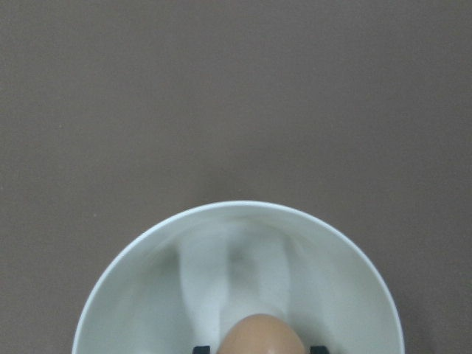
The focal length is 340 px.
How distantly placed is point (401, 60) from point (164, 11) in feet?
0.403

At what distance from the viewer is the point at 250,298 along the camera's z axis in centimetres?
16.6

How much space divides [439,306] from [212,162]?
0.450ft

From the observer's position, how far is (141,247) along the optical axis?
5.08 inches

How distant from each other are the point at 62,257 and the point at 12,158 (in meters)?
0.052

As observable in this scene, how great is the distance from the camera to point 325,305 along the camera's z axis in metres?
0.161

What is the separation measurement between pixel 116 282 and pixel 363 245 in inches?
4.64

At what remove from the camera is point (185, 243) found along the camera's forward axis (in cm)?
16.3

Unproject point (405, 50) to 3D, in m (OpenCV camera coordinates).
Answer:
(0.087, -0.066, 0.177)

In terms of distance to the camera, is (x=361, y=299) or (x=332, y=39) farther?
(x=332, y=39)

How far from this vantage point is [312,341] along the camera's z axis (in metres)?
0.163

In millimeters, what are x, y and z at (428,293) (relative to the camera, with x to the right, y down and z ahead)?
(98, 58, 175)

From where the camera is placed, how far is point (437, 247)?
0.176m

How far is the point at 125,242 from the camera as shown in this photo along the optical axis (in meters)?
0.165

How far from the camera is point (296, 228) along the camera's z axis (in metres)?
0.147

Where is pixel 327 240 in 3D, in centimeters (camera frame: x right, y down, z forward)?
(3.6, 2.5, 13.7)

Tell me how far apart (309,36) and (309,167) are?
0.218ft

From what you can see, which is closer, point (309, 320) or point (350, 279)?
point (350, 279)

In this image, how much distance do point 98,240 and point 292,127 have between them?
0.359ft

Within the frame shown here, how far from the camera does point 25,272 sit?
0.162 metres
